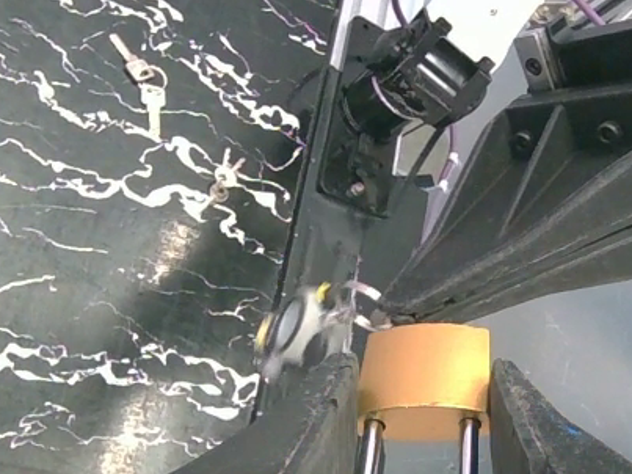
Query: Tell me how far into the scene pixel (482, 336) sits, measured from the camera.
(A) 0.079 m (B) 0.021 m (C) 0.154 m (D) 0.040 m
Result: C
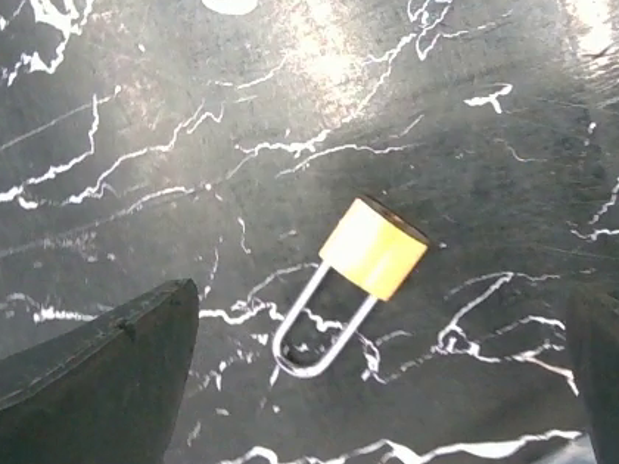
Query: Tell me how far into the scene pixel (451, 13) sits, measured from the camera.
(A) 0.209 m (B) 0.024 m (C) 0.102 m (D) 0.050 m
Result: A
